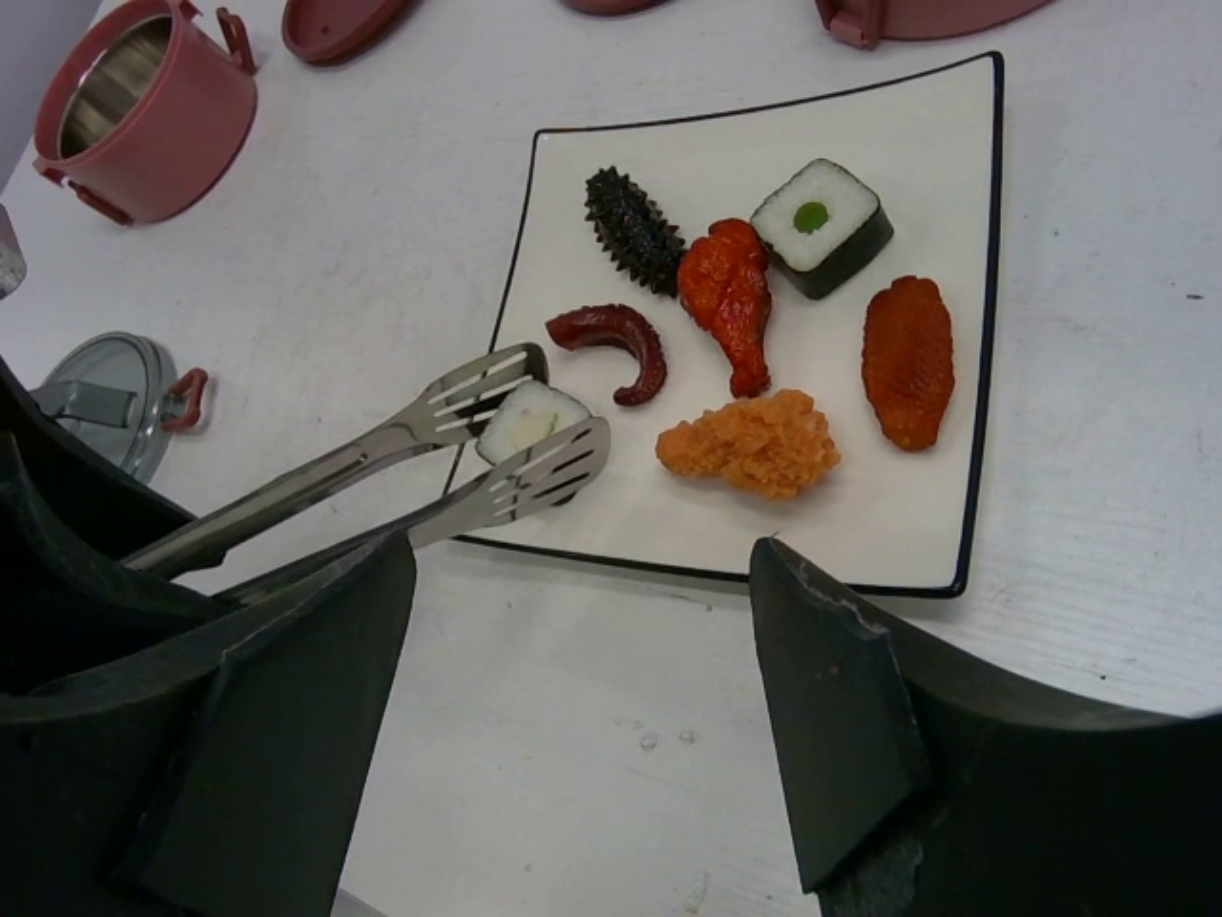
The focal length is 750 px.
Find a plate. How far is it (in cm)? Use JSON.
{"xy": [884, 524], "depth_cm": 26.1}
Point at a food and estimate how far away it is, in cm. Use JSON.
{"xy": [821, 224], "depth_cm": 29.0}
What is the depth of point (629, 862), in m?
0.273
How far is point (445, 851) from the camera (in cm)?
30.4
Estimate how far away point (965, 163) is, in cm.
30.4
